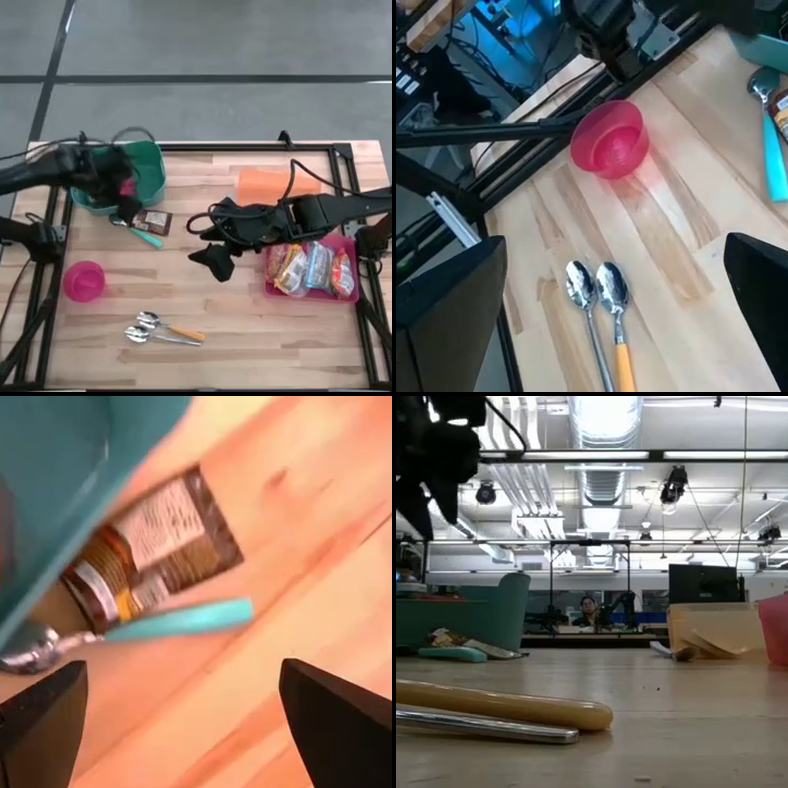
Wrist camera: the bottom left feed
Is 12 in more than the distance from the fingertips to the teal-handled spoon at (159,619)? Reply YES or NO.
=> YES
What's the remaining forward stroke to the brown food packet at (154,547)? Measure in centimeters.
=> ~15.6 cm
